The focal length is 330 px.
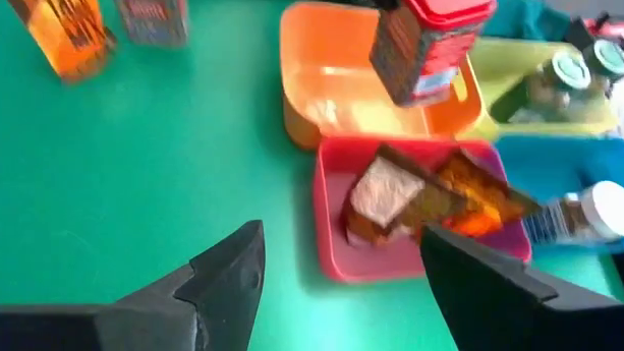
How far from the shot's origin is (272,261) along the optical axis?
0.30 m

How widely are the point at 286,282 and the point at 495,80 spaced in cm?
38.9

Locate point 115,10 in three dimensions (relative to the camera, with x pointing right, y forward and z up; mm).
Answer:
(-232, 391, 194)

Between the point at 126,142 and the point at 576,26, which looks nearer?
the point at 126,142

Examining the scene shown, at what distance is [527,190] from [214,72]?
400mm

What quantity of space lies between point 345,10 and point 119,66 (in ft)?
0.82

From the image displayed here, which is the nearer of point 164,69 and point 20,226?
point 20,226

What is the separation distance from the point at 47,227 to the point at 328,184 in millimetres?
252

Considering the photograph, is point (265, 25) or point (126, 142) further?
point (265, 25)

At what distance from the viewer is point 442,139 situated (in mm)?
316

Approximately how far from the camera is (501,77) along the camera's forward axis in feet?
1.47

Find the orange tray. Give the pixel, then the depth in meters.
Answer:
(322, 107), 0.388 meters

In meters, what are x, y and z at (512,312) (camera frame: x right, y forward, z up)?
(0.040, 0.064, -0.027)

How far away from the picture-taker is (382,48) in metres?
0.25

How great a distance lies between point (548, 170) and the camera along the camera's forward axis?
0.41m

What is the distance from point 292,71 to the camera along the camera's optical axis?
0.39 meters

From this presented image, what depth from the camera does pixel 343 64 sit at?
1.344 ft

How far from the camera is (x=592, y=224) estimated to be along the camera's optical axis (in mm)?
272
